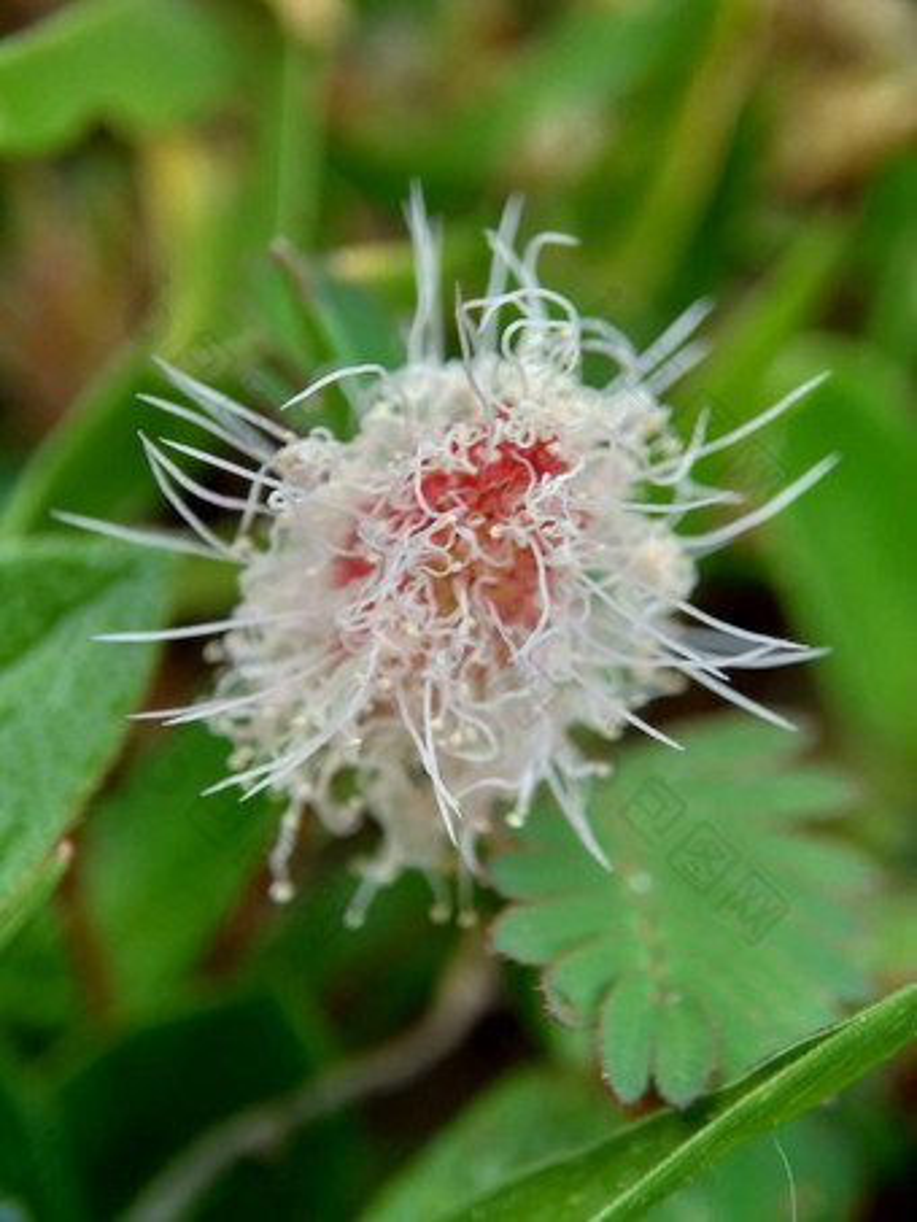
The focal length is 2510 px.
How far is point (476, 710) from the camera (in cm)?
6.5
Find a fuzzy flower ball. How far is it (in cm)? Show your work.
Position in the image: (459, 573)
Edge pixels: (276, 896), (697, 308)
Size in pixels = √((697 − 276)² + (896 − 308)²) = 723 px
True size ≈ 1.9 cm
Distance = focal length × true size ÷ size in pixels = 2510 × 1.9 ÷ 723 = 6.6 cm
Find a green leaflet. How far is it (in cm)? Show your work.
Position in the image: (689, 910)
Edge pixels: (600, 1056), (791, 740)
Size in pixels = √((791 − 600)² + (1056 − 740)²) = 369 px
True size ≈ 1.0 cm
Distance = focal length × true size ÷ size in pixels = 2510 × 1.0 ÷ 369 = 6.8 cm
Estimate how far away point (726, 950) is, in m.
0.068
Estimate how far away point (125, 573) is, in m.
0.070
